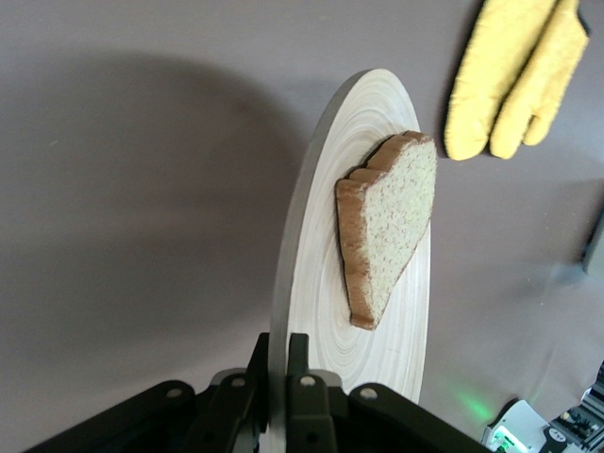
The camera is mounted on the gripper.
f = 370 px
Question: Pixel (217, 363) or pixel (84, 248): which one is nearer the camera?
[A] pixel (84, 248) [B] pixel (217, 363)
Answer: [A] pixel (84, 248)

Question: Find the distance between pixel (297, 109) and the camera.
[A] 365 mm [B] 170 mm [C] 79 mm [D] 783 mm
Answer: [A] 365 mm

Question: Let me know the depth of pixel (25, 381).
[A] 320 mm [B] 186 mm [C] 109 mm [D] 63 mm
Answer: [A] 320 mm

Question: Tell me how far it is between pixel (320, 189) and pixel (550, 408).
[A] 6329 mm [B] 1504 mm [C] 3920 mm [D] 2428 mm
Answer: [B] 1504 mm

